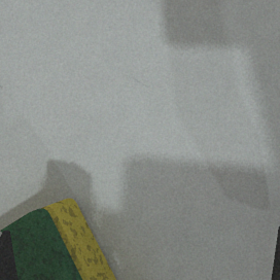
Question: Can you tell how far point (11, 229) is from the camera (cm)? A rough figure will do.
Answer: 11cm.

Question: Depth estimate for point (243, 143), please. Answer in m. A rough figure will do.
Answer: 0.12m.

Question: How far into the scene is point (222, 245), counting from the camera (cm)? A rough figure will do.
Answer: 12cm.

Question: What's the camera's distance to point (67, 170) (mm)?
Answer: 137mm.

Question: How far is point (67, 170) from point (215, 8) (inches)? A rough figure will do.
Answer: 3in.

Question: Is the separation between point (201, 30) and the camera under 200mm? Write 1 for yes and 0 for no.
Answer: 1

